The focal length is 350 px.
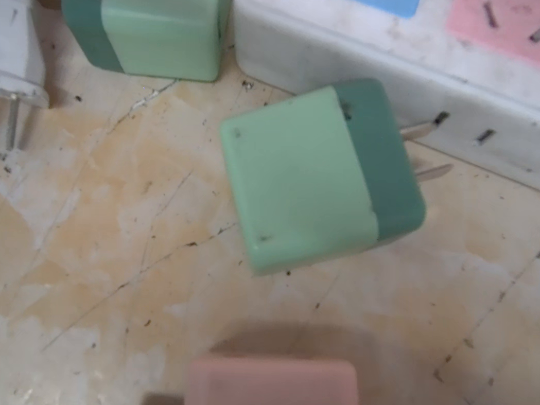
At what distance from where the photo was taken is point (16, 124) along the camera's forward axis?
0.109m

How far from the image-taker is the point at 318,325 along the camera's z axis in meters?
0.103

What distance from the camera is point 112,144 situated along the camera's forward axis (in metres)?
0.115

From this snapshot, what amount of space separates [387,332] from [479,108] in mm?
62

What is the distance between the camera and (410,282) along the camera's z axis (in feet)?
0.358

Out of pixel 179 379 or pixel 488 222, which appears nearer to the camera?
pixel 179 379

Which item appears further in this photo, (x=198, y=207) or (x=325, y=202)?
(x=198, y=207)

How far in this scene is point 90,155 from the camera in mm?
113

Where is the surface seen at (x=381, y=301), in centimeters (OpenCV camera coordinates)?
(3.4, 2.9, 10.7)

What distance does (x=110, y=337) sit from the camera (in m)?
0.097

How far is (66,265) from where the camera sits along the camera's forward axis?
0.102 m

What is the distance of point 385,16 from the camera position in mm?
99

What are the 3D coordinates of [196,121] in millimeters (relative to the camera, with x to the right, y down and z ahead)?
(-25, -26, 120)

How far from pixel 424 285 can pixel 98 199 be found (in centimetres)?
10.6

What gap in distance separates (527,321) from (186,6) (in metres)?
0.132

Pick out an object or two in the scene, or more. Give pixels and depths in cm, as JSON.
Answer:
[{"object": "power strip", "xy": [378, 58], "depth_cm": 9.7}]

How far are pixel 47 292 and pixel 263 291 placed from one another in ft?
0.221
